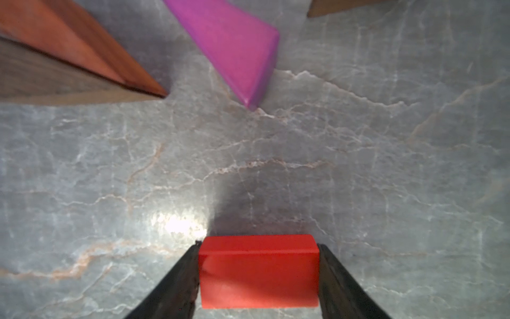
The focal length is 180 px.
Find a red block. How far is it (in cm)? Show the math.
Pixel: (257, 271)
Endpoints: (199, 273), (318, 270)
Apparent span = √((318 − 199)² + (273 − 270)²) = 119 px
True span ≈ 5.8 cm
Distance from the camera = focal length × true span / apparent span = 180 × 5.8 / 119 = 8.8 cm
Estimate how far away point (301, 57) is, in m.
0.088
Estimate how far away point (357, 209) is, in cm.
9.7
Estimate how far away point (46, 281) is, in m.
0.114
